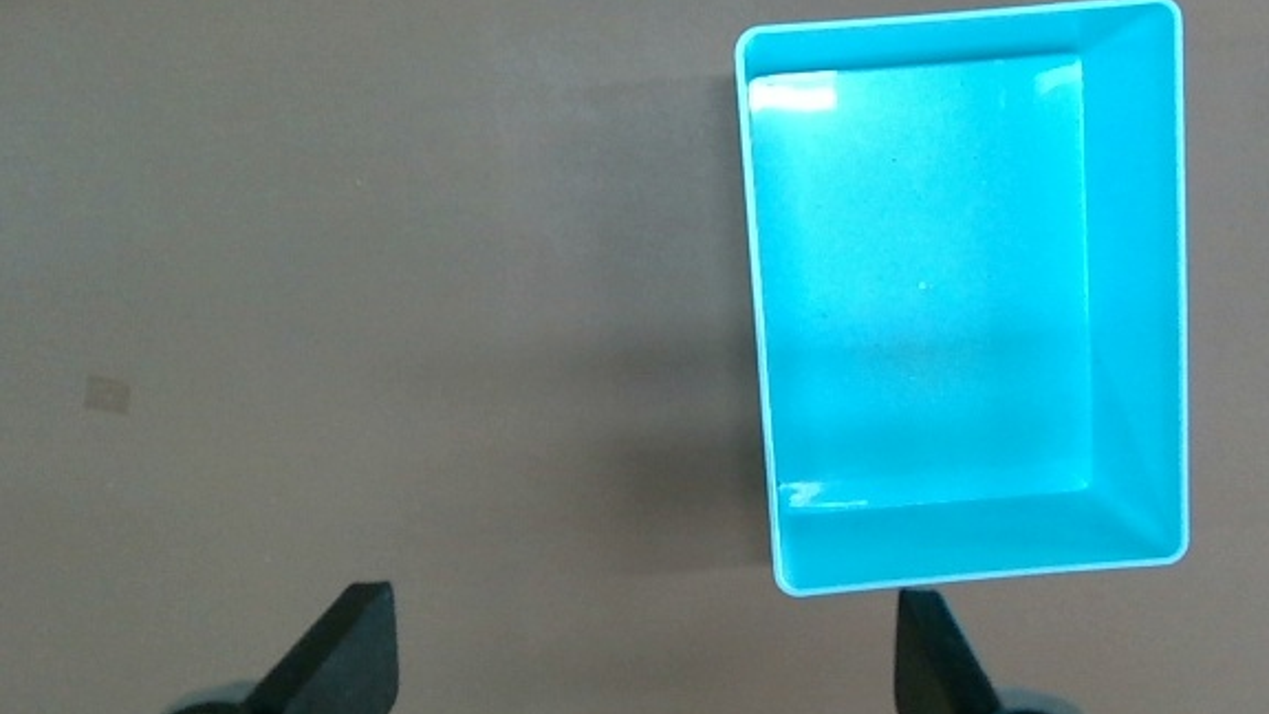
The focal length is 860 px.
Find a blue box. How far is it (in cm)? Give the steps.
Pixel: (966, 177)
Edges: (756, 312), (1185, 280)
Size in pixels = √((1185 − 756)² + (312 − 280)²) = 430 px
Real size ≈ 25.5 cm
Depth = focal length × real size / size in pixels = 860 × 25.5 / 430 = 51.0 cm
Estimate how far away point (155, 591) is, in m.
0.589
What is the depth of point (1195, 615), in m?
0.593
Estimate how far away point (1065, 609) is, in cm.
59.2
